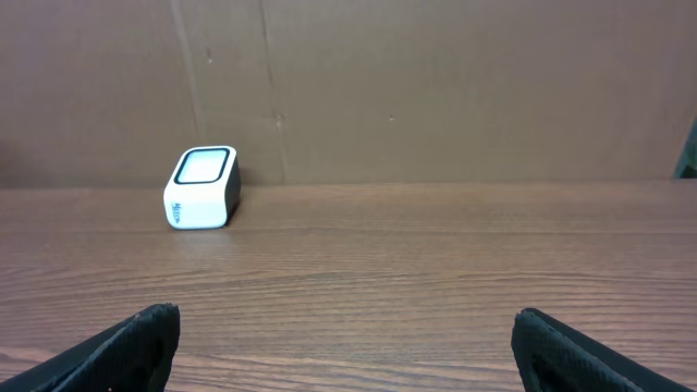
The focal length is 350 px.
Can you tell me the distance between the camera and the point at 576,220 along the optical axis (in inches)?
19.12

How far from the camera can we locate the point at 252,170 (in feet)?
2.147

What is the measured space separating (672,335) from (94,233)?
69.7 centimetres

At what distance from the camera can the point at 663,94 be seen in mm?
529

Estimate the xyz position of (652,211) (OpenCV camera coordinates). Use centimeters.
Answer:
(43.7, 2.4, 49.7)

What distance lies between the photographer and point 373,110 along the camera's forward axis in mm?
585

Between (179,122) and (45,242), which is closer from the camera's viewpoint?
(45,242)

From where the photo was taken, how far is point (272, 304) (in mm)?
368

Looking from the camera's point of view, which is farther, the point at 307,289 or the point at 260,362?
the point at 307,289

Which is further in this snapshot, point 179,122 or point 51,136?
point 51,136

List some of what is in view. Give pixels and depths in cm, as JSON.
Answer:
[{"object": "brown cardboard wall", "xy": [436, 87], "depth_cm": 56.0}]

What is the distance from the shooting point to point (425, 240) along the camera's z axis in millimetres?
463

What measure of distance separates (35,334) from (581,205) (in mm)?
693

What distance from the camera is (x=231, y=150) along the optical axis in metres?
0.562

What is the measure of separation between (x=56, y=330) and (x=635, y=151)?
0.819m

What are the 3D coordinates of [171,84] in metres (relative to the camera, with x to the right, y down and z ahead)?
(-0.298, -0.189, 0.602)

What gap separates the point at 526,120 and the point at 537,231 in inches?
7.87

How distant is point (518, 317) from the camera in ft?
0.305
